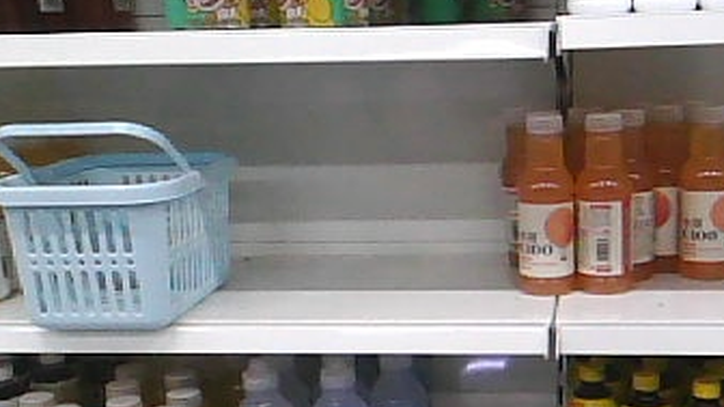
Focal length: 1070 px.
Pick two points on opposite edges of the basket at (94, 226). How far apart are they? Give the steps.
Physical size ≈ 25.2 cm
Edges: (7, 226), (229, 226)
Apparent size = 229 − 7 = 222 px
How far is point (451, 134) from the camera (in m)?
1.38
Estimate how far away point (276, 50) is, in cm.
101.7
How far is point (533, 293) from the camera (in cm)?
118.4
